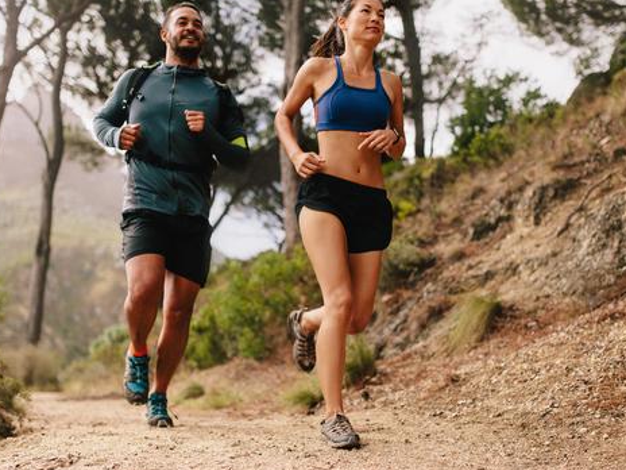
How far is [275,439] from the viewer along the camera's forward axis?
354 centimetres

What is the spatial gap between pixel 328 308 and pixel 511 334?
262cm

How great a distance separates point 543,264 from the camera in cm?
635

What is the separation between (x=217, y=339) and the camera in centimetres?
1026

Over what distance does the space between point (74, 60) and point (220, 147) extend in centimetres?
1377

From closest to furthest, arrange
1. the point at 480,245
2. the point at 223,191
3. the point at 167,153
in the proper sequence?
the point at 167,153, the point at 480,245, the point at 223,191

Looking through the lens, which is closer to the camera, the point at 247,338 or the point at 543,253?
the point at 543,253

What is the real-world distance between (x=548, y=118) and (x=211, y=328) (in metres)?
5.81

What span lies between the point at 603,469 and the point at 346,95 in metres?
2.04

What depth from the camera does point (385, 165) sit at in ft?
41.5

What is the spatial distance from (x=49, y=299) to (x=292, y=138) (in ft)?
218

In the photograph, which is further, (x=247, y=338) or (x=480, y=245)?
(x=247, y=338)

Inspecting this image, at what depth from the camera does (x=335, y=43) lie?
3.99 m

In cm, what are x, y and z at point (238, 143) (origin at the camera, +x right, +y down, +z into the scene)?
(-44, -53, 429)

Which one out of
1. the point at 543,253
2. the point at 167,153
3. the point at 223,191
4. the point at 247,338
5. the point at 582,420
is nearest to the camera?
the point at 582,420

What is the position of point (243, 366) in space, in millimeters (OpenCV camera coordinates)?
(-888, 1683, 9251)

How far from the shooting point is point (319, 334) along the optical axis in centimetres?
345

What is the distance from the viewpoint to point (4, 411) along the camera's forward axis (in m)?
4.40

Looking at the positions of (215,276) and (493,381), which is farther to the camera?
(215,276)

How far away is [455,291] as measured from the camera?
7.08m

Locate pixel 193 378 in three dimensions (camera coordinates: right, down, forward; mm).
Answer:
(-1589, 1914, 9643)

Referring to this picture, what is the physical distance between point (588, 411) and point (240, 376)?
229 inches

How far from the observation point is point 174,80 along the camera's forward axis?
429cm
